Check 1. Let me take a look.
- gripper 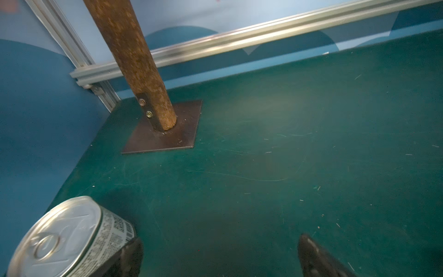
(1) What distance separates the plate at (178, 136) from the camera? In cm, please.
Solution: approximately 28 cm
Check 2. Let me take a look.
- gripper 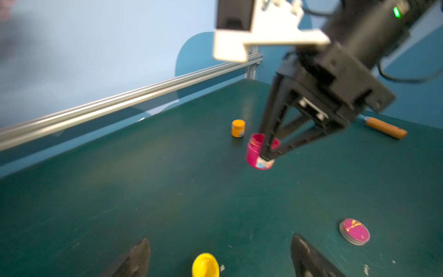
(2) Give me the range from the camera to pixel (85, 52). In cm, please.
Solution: approximately 36 cm
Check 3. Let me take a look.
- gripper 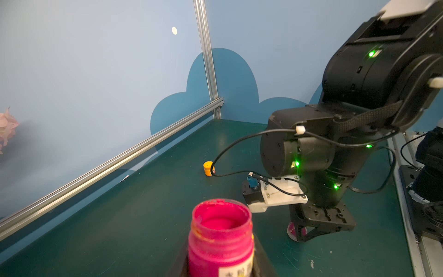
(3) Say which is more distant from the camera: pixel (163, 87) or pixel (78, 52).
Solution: pixel (163, 87)
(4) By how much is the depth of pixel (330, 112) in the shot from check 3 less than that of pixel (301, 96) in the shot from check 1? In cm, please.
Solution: 13 cm
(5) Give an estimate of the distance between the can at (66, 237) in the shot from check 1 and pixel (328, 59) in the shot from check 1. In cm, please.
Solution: approximately 54 cm
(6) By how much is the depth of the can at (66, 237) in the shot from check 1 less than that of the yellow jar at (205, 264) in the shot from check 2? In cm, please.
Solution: 4 cm
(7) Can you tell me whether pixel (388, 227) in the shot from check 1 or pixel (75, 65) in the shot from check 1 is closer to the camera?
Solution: pixel (388, 227) in the shot from check 1
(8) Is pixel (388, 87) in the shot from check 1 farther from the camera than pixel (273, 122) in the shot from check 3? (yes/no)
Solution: yes
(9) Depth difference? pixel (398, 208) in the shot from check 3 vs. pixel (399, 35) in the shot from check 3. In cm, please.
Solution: approximately 17 cm
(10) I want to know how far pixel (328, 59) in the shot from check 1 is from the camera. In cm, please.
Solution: approximately 37 cm
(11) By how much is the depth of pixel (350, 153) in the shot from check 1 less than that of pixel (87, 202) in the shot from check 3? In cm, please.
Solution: 28 cm
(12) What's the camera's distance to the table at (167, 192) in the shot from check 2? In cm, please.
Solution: approximately 29 cm
